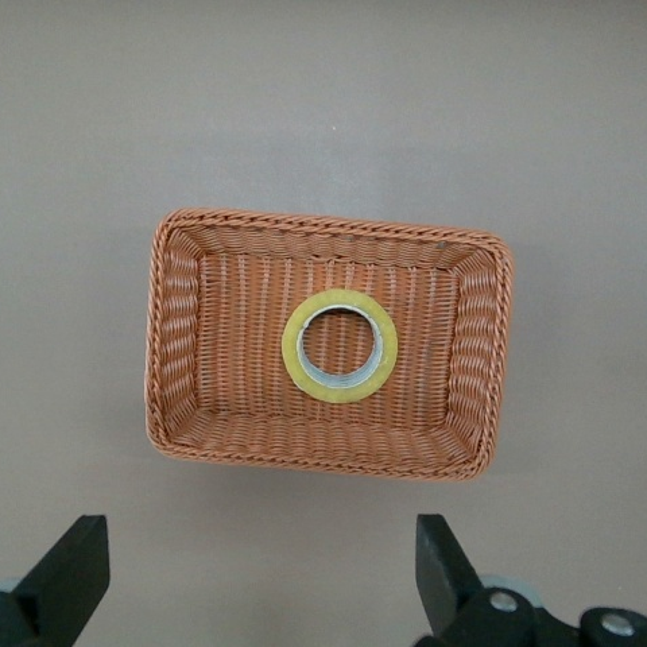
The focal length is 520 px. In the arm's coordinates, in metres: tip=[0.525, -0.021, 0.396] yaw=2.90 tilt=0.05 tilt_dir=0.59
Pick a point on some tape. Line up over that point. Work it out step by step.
Tape: pixel (351, 387)
Spot straight below the gripper: (298, 349)
Offset right in the image: about 0.052 m
Offset up in the image: about -0.039 m
Image right, in the arm's axes = (cos(yaw), sin(yaw)) = (cos(2.90), sin(2.90)) = (-0.971, 0.239)
Image up, in the arm's axes = (-sin(yaw), cos(yaw)) = (-0.239, -0.971)
Move = offset right * image right + offset up * image up = 0.052 * (-0.971, 0.239) + (-0.039) * (-0.239, -0.971) = (-0.041, 0.050) m
New position = tip + move = (0.525, -0.021) + (-0.041, 0.050) = (0.484, 0.029) m
Length of the move = sqrt((-0.041)^2 + 0.050^2) = 0.065 m
Lined up to begin with (within 0.02 m)? 0.065 >= 0.02, so no
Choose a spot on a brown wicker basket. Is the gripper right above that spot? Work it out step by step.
Brown wicker basket: pixel (233, 272)
Spot straight below the gripper: (298, 349)
Offset right in the image: about -0.069 m
Offset up in the image: about 0.074 m
Image right, in the arm's axes = (cos(yaw), sin(yaw)) = (cos(2.90), sin(2.90)) = (-0.971, 0.239)
Image up, in the arm's axes = (-sin(yaw), cos(yaw)) = (-0.239, -0.971)
Move = offset right * image right + offset up * image up = -0.069 * (-0.971, 0.239) + 0.074 * (-0.239, -0.971) = (0.049, -0.088) m
New position = tip + move = (0.525, -0.021) + (0.049, -0.088) = (0.574, -0.109) m
Length of the move = sqrt(0.049^2 + (-0.088)^2) = 0.101 m
Lined up (within 0.02 m)? 0.101 >= 0.02, so no
